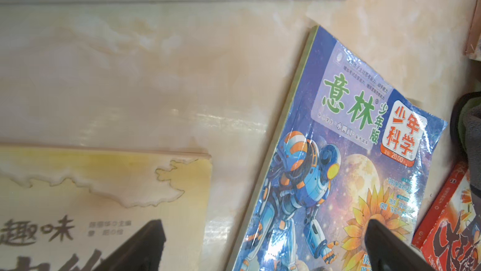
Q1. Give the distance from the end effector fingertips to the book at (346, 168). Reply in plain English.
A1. Straight-line range from the fingertips to the book at (346, 168): 114 millimetres.

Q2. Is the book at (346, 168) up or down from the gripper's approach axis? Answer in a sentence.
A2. To aim directly at the book at (346, 168), the end effector must shift, in its own frame, down.

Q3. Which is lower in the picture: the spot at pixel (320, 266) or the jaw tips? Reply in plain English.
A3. The spot at pixel (320, 266) is lower in the picture.

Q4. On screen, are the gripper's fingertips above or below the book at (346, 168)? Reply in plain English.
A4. In the photo, the gripper's fingertips are below the book at (346, 168).

